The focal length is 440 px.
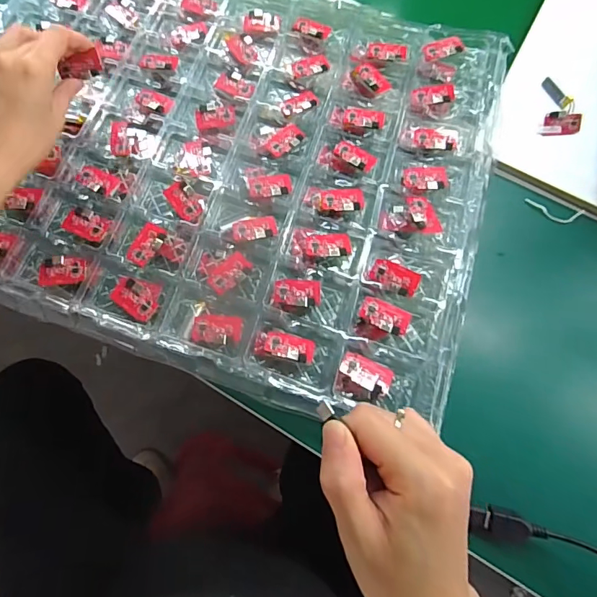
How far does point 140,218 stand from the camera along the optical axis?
356 millimetres

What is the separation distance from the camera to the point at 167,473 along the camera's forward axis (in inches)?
32.93

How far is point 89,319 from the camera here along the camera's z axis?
1.053 ft

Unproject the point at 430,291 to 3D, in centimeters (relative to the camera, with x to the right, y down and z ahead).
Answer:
(10.2, -0.8, 37.1)

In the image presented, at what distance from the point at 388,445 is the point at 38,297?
0.276 metres

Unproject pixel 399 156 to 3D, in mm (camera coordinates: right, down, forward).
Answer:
(88, -129, 397)

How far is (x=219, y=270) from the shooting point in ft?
1.142

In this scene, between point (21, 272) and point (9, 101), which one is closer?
point (9, 101)

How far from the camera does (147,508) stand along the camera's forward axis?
28.03 inches

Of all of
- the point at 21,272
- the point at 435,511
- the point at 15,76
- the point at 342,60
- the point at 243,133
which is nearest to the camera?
the point at 435,511

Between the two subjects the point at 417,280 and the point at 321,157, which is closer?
the point at 417,280

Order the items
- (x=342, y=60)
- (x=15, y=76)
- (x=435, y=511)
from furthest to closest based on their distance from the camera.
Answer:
(x=342, y=60) → (x=15, y=76) → (x=435, y=511)

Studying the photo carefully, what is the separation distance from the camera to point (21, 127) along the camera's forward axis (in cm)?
26.5

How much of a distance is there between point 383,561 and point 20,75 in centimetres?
33.8

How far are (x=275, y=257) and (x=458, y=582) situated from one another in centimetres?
22.0

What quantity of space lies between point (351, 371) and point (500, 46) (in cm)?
33.4

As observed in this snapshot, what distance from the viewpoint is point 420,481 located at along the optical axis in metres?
0.205

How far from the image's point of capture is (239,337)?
1.096ft

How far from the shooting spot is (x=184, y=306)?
34.0 centimetres

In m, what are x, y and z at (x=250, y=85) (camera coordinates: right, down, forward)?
(-0.046, -0.202, 0.394)

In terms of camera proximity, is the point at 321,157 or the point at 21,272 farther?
the point at 321,157

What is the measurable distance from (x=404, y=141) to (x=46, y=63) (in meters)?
0.296

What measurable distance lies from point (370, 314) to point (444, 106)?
0.762 ft
